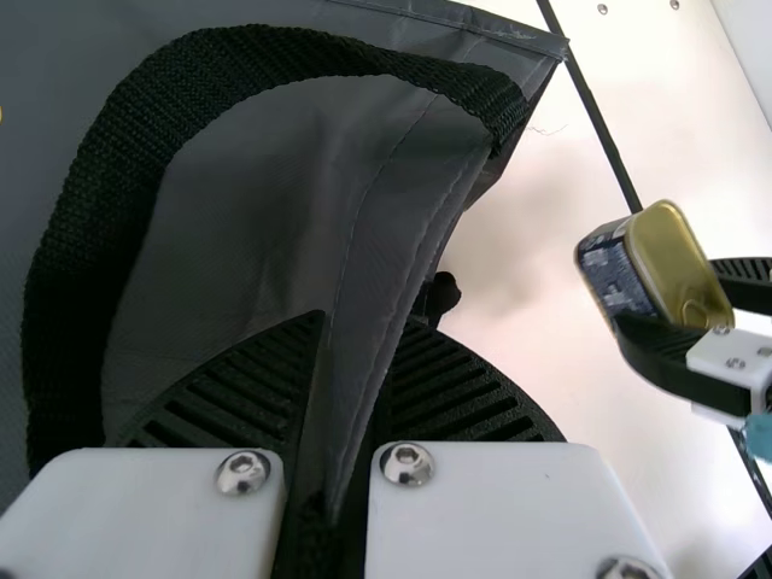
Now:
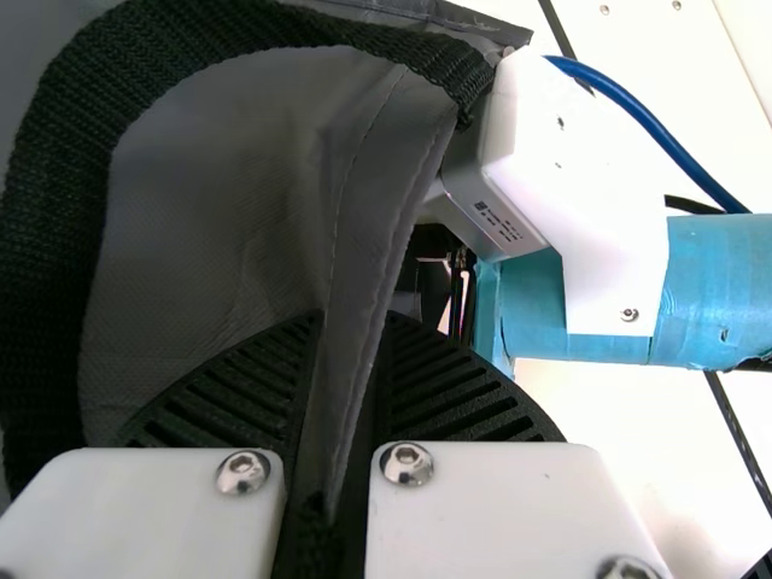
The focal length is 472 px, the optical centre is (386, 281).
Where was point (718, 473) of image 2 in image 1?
[717, 473]
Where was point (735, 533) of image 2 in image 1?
[734, 533]
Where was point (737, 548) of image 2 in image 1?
[736, 547]
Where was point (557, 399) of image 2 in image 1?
[557, 399]
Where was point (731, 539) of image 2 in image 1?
[731, 539]
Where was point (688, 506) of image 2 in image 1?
[687, 505]
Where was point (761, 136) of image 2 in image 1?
[759, 137]
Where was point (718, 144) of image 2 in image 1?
[716, 144]
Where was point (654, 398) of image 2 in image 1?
[653, 398]
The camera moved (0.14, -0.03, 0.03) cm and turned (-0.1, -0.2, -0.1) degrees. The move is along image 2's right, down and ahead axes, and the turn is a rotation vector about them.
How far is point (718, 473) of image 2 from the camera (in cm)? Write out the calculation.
Match in image 1: (717, 473)
Lens distortion: small
Corrected for the turn = (717, 473) rotated by (0.1, 0.2, 0.1) degrees = (719, 473)
Parallax in x = 719 - 718 = 1 px, too small to triangulate
Estimated depth ≈ 43.7 cm
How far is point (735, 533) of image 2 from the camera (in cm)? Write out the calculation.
Match in image 1: (734, 533)
Lens distortion: small
Corrected for the turn = (734, 533) rotated by (0.1, 0.2, 0.1) degrees = (736, 533)
Parallax in x = 736 - 735 = 1 px, too small to triangulate
Estimated depth ≈ 42.9 cm
